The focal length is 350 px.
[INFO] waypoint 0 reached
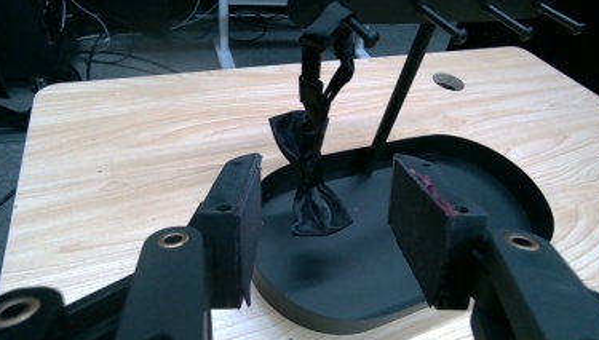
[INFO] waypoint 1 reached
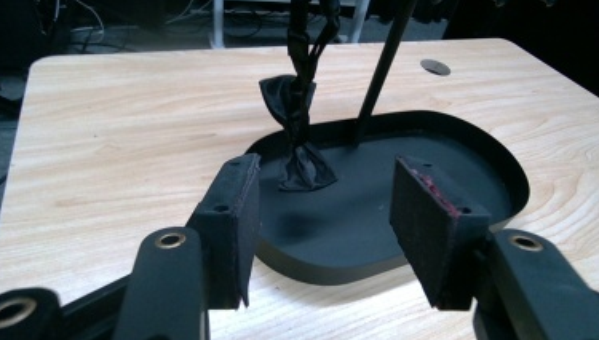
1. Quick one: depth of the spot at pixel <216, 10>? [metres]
1.547 metres
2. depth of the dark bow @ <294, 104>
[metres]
0.265 metres
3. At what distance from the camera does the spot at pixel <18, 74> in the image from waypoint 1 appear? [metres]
1.296 metres
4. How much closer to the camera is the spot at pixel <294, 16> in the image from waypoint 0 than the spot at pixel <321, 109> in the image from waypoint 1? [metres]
0.239 metres
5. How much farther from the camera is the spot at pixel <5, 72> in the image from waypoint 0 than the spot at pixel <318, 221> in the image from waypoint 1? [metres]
0.918 metres
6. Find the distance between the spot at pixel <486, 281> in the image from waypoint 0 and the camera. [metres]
0.069 metres
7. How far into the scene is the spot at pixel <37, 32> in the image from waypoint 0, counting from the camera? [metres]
1.190 metres
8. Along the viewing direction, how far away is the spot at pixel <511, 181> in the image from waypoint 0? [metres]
0.372 metres
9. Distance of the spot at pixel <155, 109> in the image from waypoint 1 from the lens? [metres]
0.372 metres
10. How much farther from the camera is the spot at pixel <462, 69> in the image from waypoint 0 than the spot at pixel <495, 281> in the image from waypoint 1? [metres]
0.501 metres
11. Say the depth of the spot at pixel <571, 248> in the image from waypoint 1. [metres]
0.335 metres
